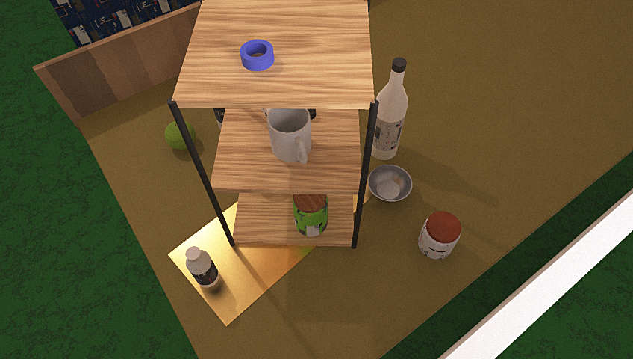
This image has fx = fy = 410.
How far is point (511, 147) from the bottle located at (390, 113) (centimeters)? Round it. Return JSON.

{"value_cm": 40}

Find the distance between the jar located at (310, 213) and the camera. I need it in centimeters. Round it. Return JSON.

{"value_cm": 88}

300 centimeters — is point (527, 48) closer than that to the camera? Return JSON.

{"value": true}

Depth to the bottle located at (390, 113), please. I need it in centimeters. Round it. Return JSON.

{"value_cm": 96}

